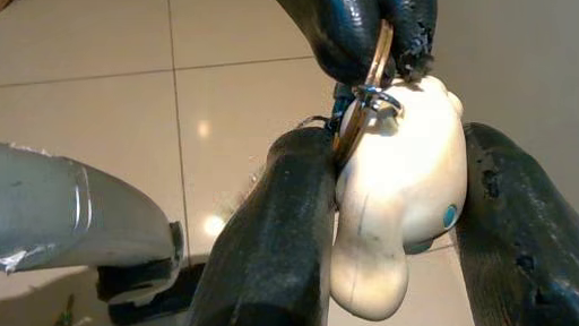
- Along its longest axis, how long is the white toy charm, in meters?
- Around 0.043 m.
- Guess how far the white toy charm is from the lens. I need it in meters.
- Around 0.074 m.
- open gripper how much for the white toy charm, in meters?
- Around 0.021 m.
